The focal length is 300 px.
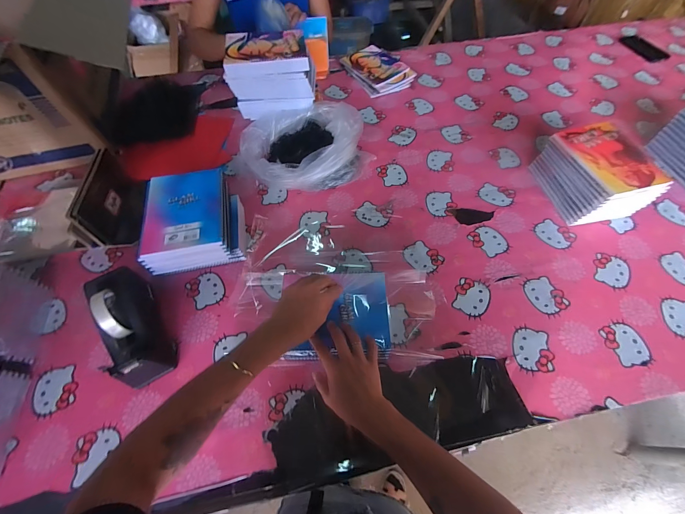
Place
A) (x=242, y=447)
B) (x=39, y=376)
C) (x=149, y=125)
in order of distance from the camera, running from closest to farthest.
1. (x=242, y=447)
2. (x=39, y=376)
3. (x=149, y=125)

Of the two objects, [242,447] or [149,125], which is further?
[149,125]

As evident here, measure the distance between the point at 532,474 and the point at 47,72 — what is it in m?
2.009

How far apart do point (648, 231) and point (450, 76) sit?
0.751 m

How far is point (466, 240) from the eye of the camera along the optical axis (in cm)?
68.9

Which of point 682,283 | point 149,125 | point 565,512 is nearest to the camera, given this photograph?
point 682,283

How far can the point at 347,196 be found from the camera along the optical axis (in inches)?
29.81

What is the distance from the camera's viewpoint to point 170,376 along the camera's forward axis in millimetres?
542

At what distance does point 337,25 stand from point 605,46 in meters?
1.596

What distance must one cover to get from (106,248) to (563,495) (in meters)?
1.772

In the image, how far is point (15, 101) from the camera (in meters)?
0.671

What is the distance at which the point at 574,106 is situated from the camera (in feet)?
3.088

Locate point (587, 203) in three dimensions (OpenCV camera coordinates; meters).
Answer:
(0.544, -0.118, 0.656)

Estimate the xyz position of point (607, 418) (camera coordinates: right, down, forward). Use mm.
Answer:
(1171, 713, 1306)

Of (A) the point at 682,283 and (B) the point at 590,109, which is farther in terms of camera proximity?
(B) the point at 590,109

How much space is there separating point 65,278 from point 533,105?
137.3cm

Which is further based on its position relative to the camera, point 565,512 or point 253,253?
point 565,512

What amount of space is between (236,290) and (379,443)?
1.313 ft

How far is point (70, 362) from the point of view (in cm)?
56.3

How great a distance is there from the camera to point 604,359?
554mm

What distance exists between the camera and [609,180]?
0.617 m

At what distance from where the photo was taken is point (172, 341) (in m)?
0.571

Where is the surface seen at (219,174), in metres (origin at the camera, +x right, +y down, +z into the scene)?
(-0.268, -0.180, 0.645)
